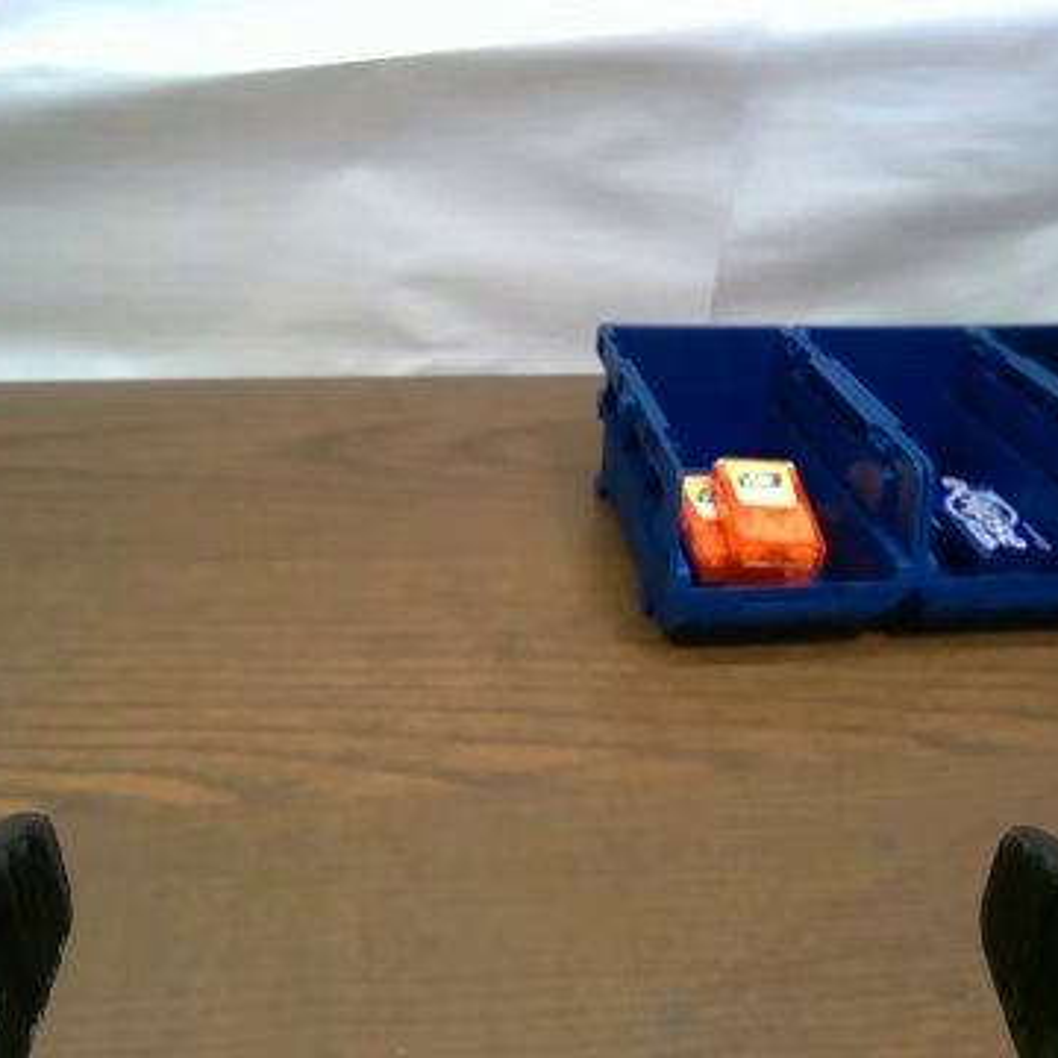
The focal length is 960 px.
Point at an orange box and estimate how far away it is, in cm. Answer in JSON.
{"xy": [771, 527], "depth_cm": 38.6}
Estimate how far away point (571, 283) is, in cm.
57.7
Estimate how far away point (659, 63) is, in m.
0.515
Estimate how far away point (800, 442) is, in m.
0.443
